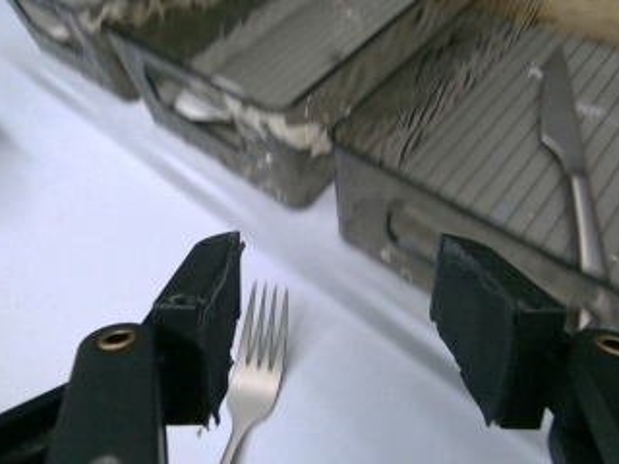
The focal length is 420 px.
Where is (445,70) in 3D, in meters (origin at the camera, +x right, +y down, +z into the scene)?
(0.077, -0.091, 0.240)

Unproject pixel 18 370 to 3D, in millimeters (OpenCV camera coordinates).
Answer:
(-153, 73, 214)

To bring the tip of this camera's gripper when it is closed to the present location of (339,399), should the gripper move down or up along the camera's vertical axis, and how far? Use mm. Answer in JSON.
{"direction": "down", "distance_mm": 68}

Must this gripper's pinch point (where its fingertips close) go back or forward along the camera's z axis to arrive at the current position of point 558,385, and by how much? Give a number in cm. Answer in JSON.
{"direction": "back", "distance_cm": 4.3}

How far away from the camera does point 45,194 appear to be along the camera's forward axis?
28.1 centimetres

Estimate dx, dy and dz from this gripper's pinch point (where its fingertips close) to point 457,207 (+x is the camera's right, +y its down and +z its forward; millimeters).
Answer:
(46, -15, 35)

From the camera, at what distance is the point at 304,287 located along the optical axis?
0.724 ft

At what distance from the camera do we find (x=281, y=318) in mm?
213

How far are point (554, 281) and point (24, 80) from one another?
424 millimetres

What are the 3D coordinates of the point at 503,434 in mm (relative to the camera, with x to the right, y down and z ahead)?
(80, 83, 174)

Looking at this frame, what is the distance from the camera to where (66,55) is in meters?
0.338

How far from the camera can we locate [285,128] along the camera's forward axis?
0.637 ft

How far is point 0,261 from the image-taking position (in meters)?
0.254

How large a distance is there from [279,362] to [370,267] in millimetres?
67

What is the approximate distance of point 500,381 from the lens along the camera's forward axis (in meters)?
0.074

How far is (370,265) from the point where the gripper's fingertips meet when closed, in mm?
114

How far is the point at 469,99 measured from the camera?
28.3cm

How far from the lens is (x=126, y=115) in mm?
315

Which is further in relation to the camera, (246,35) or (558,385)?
(246,35)

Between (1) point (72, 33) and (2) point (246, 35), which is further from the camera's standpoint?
(2) point (246, 35)

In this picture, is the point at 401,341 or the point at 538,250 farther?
the point at 401,341

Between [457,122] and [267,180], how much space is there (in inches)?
5.10

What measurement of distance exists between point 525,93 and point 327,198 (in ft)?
0.501

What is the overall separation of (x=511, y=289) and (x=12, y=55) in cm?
47.4

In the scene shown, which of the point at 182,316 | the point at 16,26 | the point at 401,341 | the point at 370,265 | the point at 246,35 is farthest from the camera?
the point at 16,26

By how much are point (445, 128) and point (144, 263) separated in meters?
0.204

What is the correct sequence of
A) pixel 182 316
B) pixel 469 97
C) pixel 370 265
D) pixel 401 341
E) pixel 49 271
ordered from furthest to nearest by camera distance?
pixel 469 97, pixel 49 271, pixel 370 265, pixel 401 341, pixel 182 316
